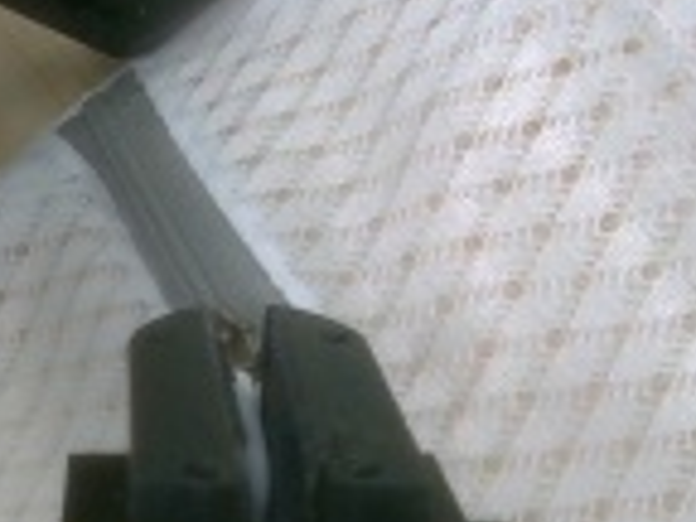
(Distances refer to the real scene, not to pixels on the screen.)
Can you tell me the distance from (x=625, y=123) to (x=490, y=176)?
18mm

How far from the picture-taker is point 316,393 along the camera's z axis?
0.08m

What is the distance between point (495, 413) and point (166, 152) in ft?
0.20

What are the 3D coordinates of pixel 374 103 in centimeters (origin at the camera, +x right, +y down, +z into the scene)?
(0.3, -2.2, 15.1)

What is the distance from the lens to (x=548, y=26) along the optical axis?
0.15 m

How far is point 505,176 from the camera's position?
14.5 centimetres

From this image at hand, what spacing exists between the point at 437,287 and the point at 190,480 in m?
0.07

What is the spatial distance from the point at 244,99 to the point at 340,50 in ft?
0.05

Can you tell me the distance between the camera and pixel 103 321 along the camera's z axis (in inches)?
5.79

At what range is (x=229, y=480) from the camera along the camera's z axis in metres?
0.07

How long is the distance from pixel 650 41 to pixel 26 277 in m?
0.09

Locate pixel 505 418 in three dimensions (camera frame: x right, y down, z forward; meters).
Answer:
(0.019, 0.020, 0.135)

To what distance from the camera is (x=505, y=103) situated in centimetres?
14.7

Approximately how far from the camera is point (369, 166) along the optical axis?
0.488ft

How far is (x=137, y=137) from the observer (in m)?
0.16

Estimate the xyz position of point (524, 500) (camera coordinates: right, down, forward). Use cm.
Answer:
(2.0, 2.9, 13.1)

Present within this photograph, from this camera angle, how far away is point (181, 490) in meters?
0.07

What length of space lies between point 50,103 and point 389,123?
54 millimetres
